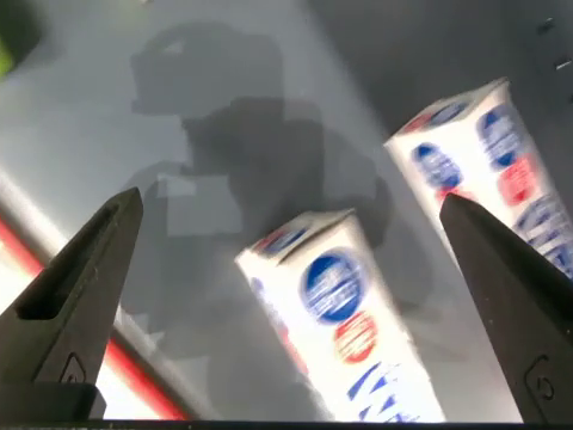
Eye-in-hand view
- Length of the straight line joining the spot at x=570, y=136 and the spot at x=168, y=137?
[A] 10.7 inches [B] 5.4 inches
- [A] 10.7 inches
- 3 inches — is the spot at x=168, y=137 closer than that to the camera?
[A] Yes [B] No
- [B] No
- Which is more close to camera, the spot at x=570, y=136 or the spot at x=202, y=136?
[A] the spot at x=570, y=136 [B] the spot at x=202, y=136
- [B] the spot at x=202, y=136
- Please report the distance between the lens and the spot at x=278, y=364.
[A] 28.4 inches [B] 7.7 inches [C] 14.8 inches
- [B] 7.7 inches
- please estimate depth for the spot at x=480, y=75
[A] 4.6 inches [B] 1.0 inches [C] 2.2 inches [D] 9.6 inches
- [D] 9.6 inches
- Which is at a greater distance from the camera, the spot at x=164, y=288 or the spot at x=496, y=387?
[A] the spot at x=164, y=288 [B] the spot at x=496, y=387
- [B] the spot at x=496, y=387
